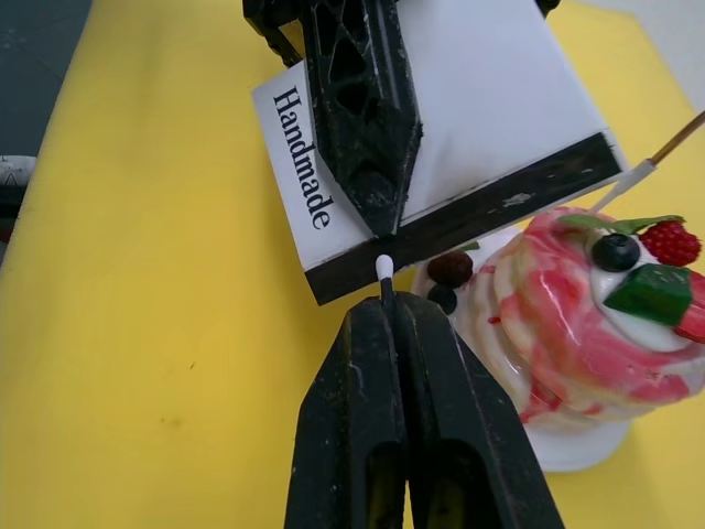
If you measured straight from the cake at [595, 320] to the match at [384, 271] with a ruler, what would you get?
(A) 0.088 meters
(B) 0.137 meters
A
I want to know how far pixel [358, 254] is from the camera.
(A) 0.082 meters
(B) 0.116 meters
B
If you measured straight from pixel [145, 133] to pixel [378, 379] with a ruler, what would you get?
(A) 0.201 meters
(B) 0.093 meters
A
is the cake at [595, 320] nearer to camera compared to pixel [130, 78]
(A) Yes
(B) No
A
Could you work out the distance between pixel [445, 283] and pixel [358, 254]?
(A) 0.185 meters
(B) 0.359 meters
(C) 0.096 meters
C
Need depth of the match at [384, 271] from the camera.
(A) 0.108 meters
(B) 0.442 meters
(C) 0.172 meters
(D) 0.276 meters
A
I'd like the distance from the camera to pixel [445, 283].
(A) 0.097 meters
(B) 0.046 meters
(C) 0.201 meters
C
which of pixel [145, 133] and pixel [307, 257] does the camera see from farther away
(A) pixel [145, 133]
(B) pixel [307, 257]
A
